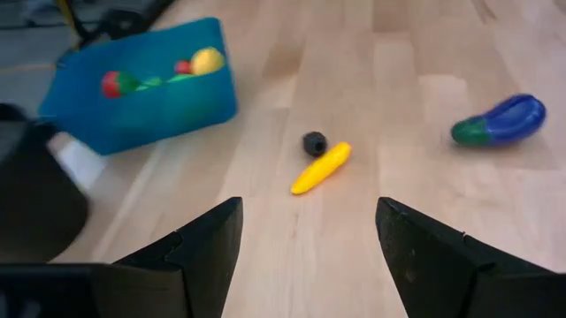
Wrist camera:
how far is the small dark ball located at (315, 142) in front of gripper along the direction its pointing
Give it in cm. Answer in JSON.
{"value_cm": 14.9}
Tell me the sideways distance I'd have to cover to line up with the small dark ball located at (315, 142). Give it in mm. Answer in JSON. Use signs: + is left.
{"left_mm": -16}
